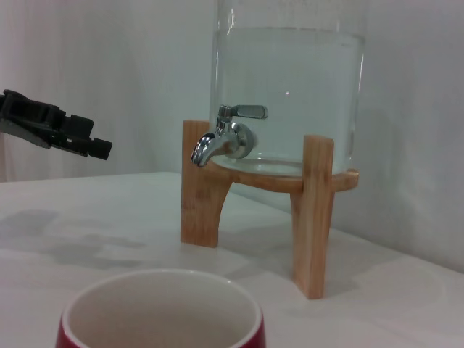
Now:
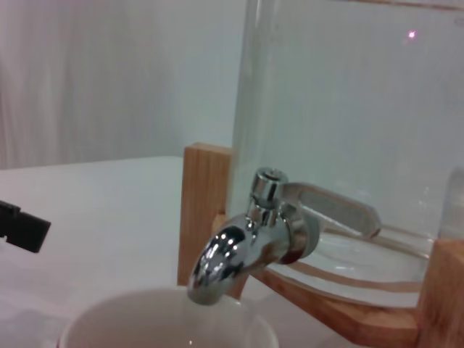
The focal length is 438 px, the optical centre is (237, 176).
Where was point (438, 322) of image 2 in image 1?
[308, 171]
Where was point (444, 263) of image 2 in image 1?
[308, 142]
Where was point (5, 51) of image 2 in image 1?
hidden
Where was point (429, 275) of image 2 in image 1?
[304, 151]
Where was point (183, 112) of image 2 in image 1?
[177, 136]
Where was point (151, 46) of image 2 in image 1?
[152, 89]
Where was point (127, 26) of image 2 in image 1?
[132, 77]
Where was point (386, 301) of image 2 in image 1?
[289, 173]
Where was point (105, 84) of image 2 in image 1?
[113, 124]
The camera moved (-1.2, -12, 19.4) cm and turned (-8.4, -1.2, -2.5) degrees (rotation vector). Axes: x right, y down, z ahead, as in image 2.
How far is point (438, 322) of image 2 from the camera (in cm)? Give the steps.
Match in image 1: (308, 171)
Lens distortion: small
With the camera's turn undone = (308, 171) rotated by (8.4, 1.2, 2.5) degrees = (320, 109)
Shift in y = 109 − 322 = -213 px
Pixels from centre = 109 − 176 = -67 px
Depth = (focal length × move down − pixels from centre × move ahead) ÷ shift = (438 × (-12) − (-67) × 19.4) ÷ (-213) = (-5256 − (-1299.8)) ÷ (-213) = -3956.2 ÷ (-213) = 18.6 cm
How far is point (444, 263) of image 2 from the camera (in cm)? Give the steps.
Match in image 1: (308, 142)
Lens distortion: small
With the camera's turn undone = (308, 142) rotated by (8.4, 1.2, 2.5) degrees = (322, 79)
Shift in y = 79 − 263 = -184 px
Pixels from centre = 79 − 176 = -97 px
Depth = (focal length × move down − pixels from centre × move ahead) ÷ shift = (438 × (-12) − (-97) × 19.4) ÷ (-184) = (-5256 − (-1881.8)) ÷ (-184) = -3374.2 ÷ (-184) = 18.3 cm
